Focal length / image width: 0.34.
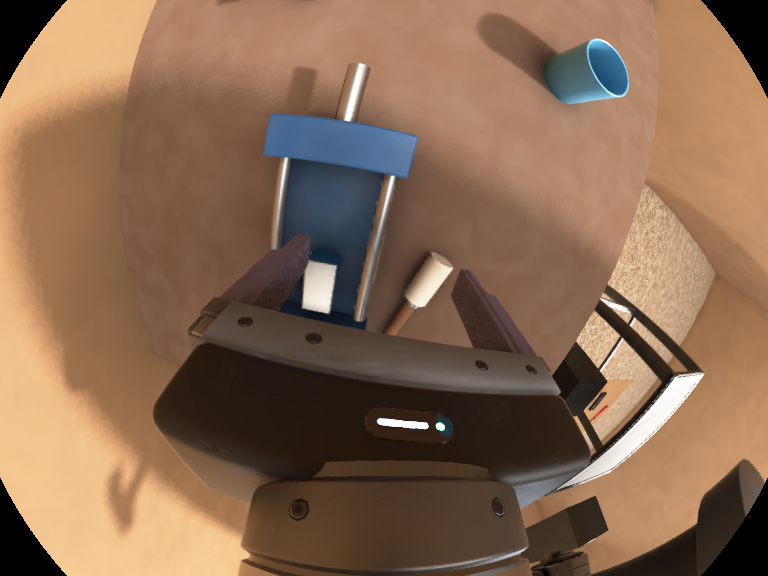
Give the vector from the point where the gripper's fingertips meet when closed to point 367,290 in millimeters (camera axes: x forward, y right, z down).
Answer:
(26, -14, 17)

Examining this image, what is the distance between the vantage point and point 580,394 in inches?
21.37

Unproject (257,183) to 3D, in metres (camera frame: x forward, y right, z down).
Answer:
(0.219, -0.124, -0.103)

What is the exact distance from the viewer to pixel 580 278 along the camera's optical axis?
10.48 inches

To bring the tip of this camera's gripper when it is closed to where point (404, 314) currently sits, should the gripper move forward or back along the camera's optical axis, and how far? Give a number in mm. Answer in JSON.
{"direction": "forward", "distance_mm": 82}

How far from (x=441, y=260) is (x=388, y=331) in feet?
0.322

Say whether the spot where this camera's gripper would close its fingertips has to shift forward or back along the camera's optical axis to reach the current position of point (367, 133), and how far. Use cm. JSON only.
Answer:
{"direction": "back", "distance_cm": 4.4}

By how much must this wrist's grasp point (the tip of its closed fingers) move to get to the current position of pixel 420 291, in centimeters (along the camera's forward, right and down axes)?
(6.1, 3.5, 1.9)

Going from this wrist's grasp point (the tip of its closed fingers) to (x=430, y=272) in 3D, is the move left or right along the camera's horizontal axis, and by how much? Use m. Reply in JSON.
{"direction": "right", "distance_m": 0.043}

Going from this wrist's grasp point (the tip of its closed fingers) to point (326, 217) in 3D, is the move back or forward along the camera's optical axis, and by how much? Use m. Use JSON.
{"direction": "forward", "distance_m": 0.030}

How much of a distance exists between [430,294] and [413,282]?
0.067 ft

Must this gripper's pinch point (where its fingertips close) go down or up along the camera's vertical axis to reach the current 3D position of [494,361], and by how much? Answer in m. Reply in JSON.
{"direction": "down", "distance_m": 0.039}

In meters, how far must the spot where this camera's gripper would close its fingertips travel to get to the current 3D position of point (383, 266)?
0.076

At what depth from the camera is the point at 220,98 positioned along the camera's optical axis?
0.173 m

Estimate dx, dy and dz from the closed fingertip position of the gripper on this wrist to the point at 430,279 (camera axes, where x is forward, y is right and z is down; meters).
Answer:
(0.054, 0.043, 0.007)

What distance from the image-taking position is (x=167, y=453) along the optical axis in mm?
393

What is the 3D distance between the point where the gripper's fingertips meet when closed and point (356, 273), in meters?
0.061

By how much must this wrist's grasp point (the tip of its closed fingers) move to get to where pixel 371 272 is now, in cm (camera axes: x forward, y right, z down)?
(1.9, -1.0, 0.3)

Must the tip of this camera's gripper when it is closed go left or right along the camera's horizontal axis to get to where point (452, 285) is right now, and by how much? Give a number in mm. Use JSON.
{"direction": "right", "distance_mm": 73}
